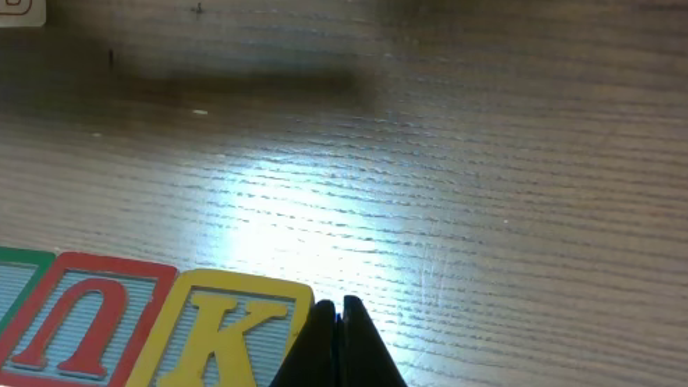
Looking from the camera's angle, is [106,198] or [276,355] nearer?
[276,355]

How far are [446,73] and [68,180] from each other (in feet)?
0.499

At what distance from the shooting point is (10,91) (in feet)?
0.547

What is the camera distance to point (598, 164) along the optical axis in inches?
6.08

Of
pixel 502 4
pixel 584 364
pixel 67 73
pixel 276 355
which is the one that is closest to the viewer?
pixel 276 355

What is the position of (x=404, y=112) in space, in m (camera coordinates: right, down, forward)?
(0.021, -0.028, 0.155)

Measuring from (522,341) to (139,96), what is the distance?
0.174 meters

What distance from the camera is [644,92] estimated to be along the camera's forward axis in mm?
145

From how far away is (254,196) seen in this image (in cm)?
17.2

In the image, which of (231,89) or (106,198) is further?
(106,198)

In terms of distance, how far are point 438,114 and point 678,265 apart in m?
0.101

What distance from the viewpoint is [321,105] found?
0.157 metres

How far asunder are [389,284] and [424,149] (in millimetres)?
56

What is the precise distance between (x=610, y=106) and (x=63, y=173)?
0.665 feet

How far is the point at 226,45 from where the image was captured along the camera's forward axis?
152mm

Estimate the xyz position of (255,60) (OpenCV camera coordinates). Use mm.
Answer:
(-31, -46, 153)

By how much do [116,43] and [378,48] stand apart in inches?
3.69

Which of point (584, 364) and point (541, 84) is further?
point (584, 364)

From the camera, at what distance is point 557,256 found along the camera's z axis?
0.168 m

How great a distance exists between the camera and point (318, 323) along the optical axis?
81 mm

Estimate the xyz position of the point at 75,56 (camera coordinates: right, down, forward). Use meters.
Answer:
(-0.099, -0.050, 0.159)

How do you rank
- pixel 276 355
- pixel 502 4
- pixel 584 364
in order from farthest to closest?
pixel 584 364, pixel 502 4, pixel 276 355

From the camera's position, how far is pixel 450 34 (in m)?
0.144
